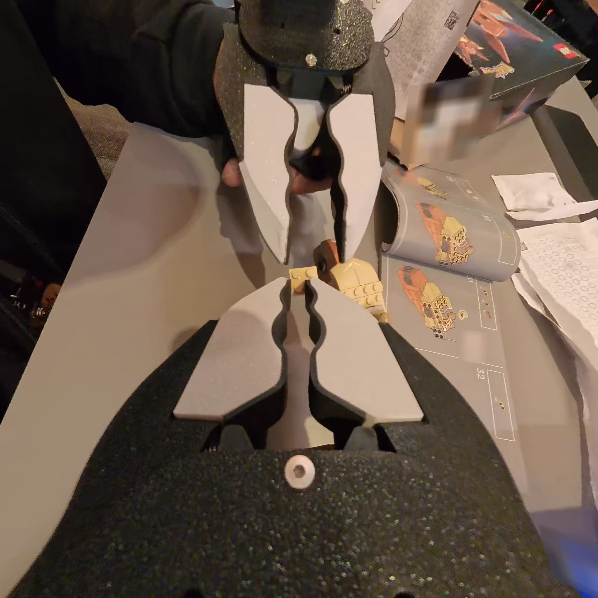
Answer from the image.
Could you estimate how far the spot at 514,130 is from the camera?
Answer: 399 millimetres
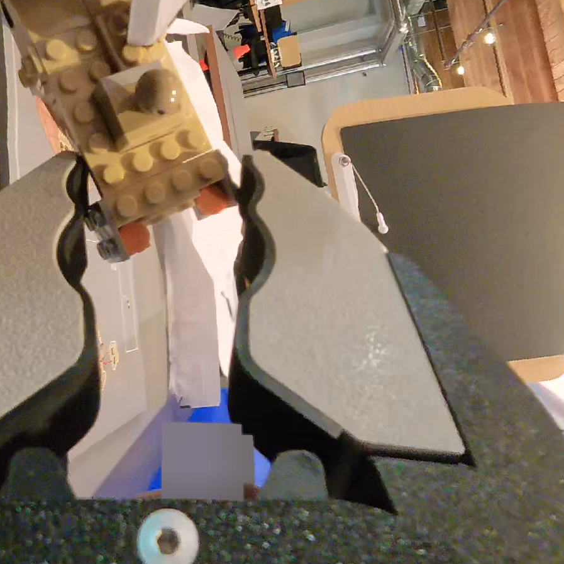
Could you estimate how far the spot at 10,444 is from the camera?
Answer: 63 millimetres
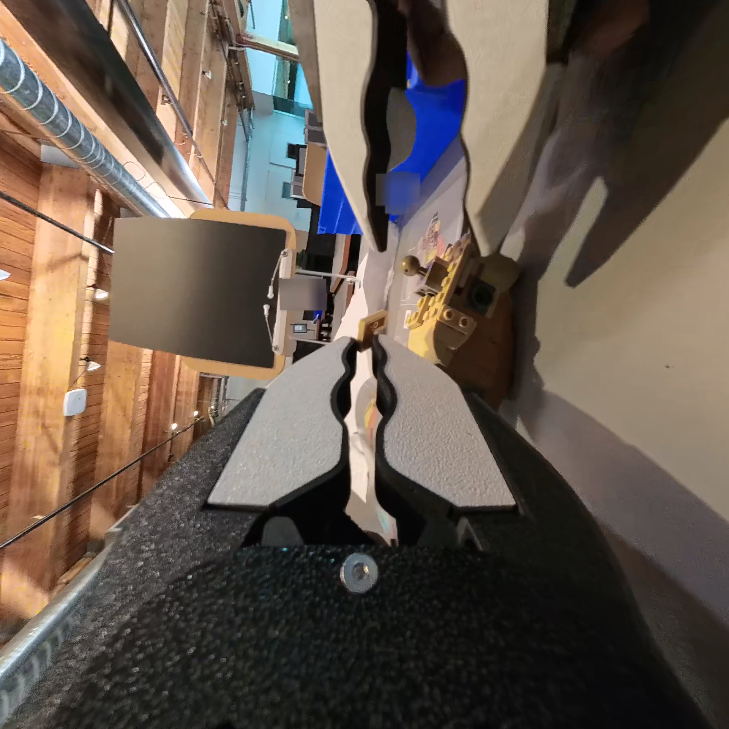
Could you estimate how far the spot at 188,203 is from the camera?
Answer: 4243 millimetres
